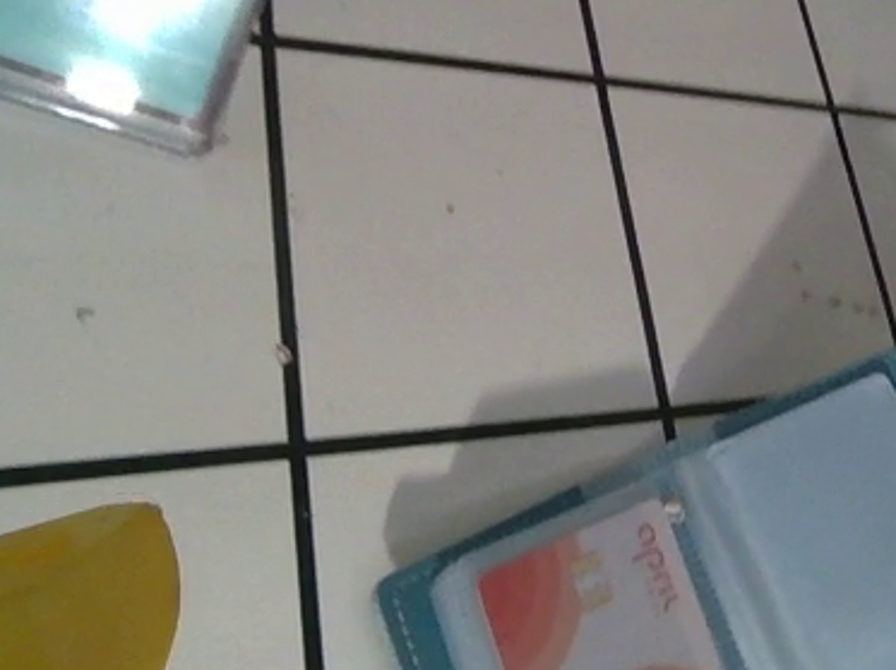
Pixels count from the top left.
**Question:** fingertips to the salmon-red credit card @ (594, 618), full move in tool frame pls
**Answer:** 0.4 inches to the right, 4.1 inches down and 3.2 inches forward.

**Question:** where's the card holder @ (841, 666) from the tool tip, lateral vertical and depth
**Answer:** 2.9 inches to the right, 5.4 inches down and 3.7 inches forward.

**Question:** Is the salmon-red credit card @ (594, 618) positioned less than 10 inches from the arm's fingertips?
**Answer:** yes

